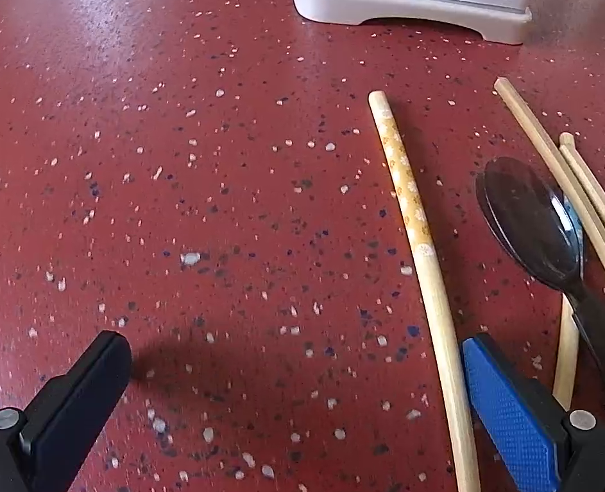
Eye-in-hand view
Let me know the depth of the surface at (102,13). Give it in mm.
About 217 millimetres from the camera.
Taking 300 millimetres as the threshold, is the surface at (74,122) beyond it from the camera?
Nope
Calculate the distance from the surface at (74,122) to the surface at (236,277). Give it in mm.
Approximately 119 millimetres.
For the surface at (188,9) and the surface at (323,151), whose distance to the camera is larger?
That's the surface at (188,9).
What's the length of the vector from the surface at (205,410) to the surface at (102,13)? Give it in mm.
Approximately 263 millimetres.
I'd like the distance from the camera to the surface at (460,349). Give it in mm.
About 113 millimetres.
